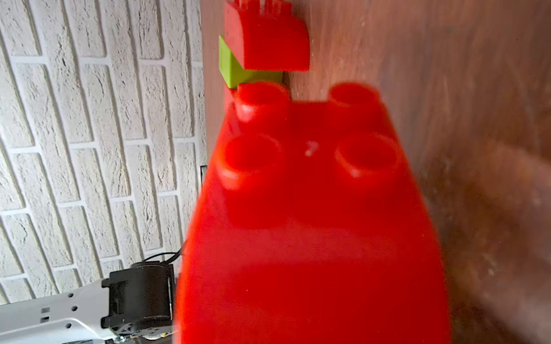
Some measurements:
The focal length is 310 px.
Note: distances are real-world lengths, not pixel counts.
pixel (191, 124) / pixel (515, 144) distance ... 26.2 inches
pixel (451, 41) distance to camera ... 2.7 inches
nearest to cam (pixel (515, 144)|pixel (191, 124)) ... pixel (515, 144)
